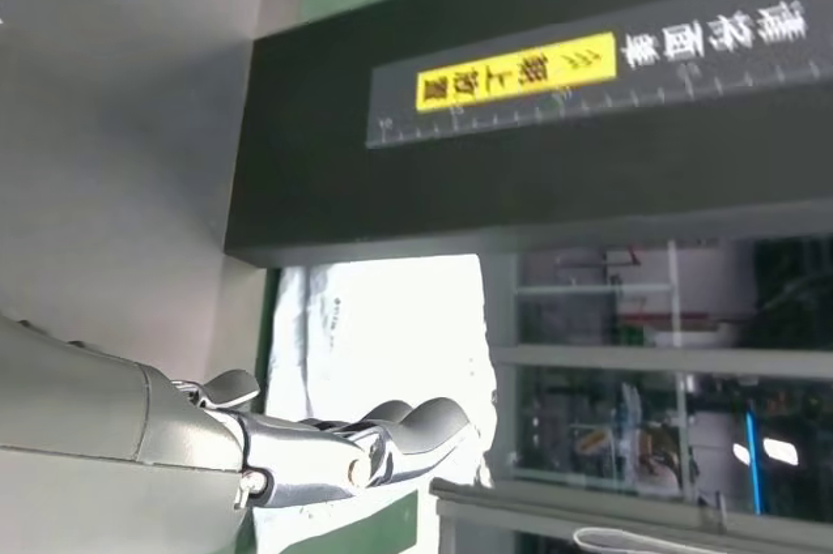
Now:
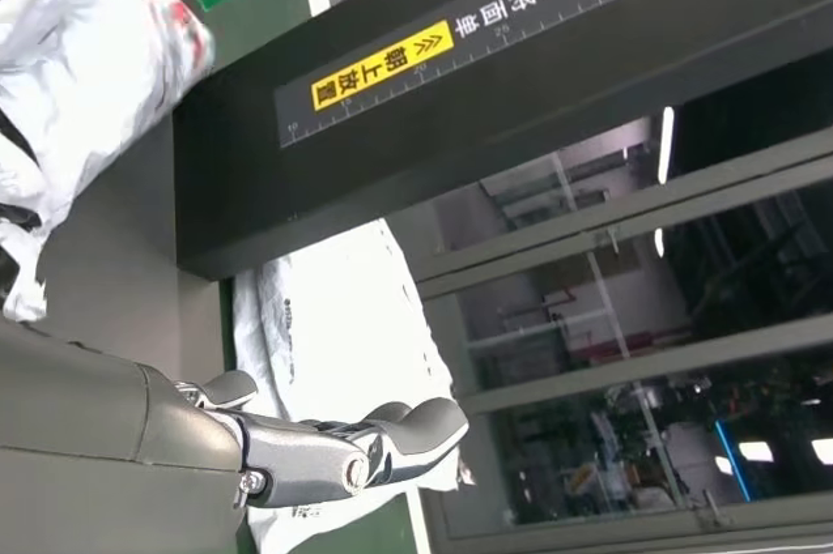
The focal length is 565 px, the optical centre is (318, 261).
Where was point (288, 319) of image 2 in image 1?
[334, 319]
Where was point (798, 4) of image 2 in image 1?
out of view
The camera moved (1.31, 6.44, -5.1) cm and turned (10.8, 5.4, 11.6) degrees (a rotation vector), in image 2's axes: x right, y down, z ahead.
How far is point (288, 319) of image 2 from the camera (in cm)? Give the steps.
Same point in image 1: (334, 319)
Lens distortion: small
Without the rotation = (334, 319) rotated by (-10.8, -5.4, -11.6) degrees = (303, 430)
Disparity in y = 430 - 319 = 111 px
Pixels from centre = 430 - 261 = 169 px
Depth = (focal length * move down - pixels from centre * move ahead) / disparity = (565 * 6.44 - 169 * (-5.1)) / 111 = (3638.6 - (-861.9)) / 111 = 4500.5 / 111 = 40.5 cm
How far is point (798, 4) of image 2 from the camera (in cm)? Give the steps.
Same point in image 1: out of view, so can't triangulate
Depth: about 23.2 cm
